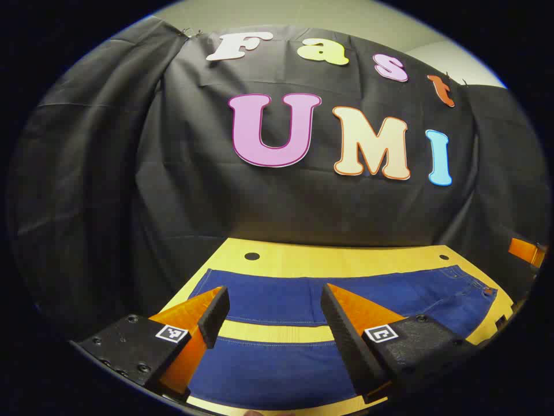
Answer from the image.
> Estimate the camera's range to point column 187, row 317. [meters] Tell me briefly.
Depth: 0.077 metres.
> how far apart point column 227, row 233 and point column 255, row 78
[meters] Tell me briefly.
Around 0.744 metres.
> What's the straight distance from point column 224, row 106 over to point column 393, row 315 in meters? Answer in a sentence.
The distance is about 0.797 metres.
> depth from camera for point column 255, row 78
[meters] Tell me briefly.
0.569 metres from the camera.
> How much distance separates the camera from point column 227, row 233 in meters? Tell me briefly.
Roughly 0.744 metres from the viewpoint.
> What's the z-distance of point column 280, row 239 from the camera in meters? Answer in a sentence.
Its depth is about 0.749 metres.
> Can you tell how far point column 393, row 315 is from the camera in meters? Tell me briefly.
Roughly 0.073 metres.
